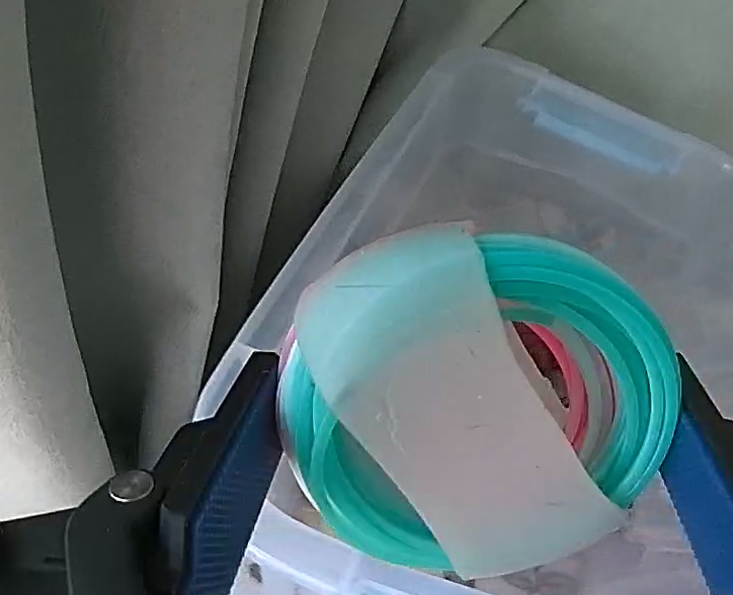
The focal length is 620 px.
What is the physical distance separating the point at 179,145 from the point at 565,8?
0.281 metres

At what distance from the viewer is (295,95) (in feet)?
1.145

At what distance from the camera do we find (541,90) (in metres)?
0.337

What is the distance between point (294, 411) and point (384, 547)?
0.029m

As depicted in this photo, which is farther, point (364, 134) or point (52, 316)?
point (364, 134)

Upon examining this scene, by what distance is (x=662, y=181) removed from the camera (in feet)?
1.126

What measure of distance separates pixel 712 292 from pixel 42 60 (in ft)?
1.118

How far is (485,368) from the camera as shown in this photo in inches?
3.47

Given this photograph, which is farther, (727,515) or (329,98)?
(329,98)

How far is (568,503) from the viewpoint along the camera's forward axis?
9.2 centimetres

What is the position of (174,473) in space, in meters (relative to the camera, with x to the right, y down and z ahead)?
(-0.029, 0.027, 0.087)

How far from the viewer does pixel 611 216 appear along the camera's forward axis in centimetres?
37.2

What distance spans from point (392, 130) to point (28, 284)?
0.169 m

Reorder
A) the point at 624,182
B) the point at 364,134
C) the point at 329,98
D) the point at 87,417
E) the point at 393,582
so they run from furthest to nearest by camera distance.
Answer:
the point at 364,134, the point at 329,98, the point at 624,182, the point at 87,417, the point at 393,582

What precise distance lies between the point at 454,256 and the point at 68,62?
0.149 meters

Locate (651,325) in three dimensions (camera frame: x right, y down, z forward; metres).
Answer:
(0.044, 0.005, 0.090)

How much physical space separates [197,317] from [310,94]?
0.647 ft

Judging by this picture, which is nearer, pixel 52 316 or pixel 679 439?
pixel 679 439

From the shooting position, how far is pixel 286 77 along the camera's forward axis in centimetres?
33.4

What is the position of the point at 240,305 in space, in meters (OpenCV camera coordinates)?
(-0.094, 0.007, 0.458)

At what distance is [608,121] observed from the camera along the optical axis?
33.4 cm

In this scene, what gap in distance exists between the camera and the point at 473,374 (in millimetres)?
89

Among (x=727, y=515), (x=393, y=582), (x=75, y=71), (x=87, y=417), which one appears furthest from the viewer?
(x=87, y=417)
